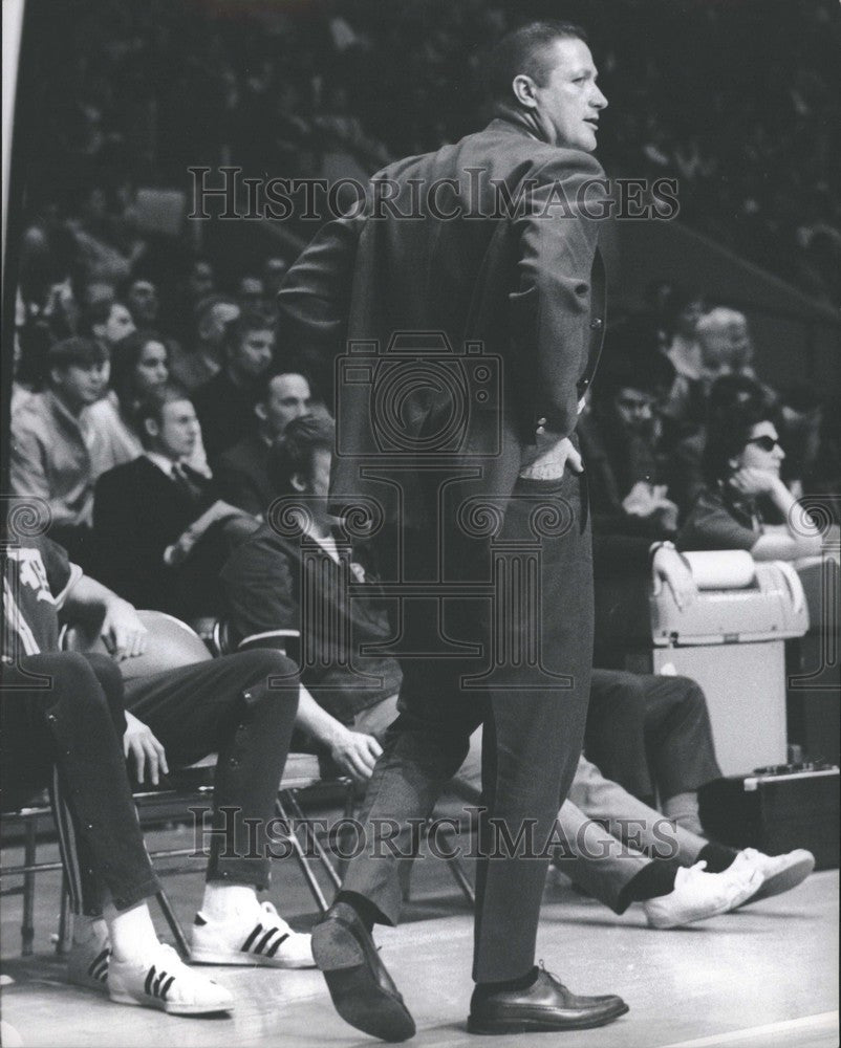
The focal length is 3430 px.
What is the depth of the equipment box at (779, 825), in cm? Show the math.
Edges: (701, 818), (840, 818)
Physical size ≈ 34.3 cm
Size in pixels = 840 − 701 = 139 px
Distance from the camera = focal length × physical size ÷ size in pixels = 3430 × 34.3 ÷ 139 = 846.4 cm
